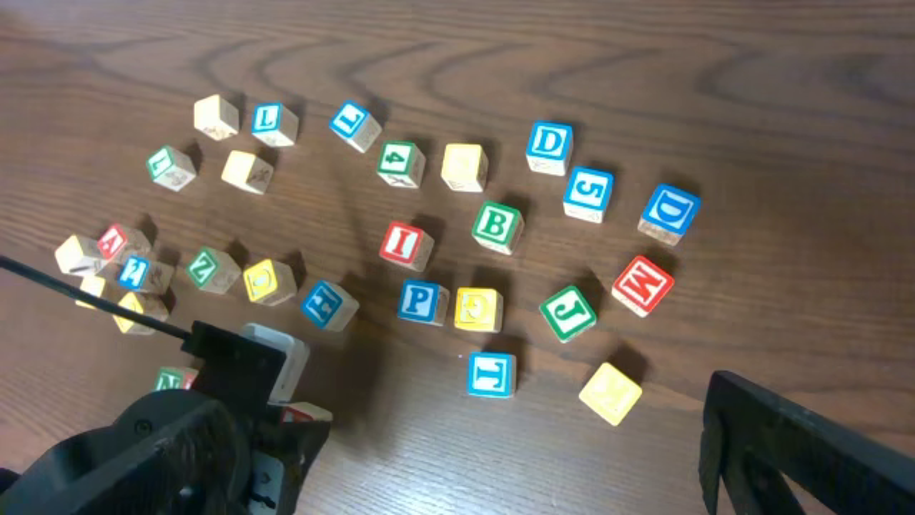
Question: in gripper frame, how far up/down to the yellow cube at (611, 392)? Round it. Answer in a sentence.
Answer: Shift 14 cm down.

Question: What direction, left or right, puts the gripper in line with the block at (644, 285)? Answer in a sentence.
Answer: Pretty sure it's right.

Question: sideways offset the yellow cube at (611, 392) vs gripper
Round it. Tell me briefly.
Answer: Something like 10 cm right.

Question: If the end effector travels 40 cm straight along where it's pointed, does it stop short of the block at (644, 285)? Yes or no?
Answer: No.

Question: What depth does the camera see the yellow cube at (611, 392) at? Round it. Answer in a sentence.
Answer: I'd say 31 cm.

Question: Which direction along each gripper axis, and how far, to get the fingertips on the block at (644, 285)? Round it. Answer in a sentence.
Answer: The gripper should go 13 cm right, 8 cm down and 21 cm forward.

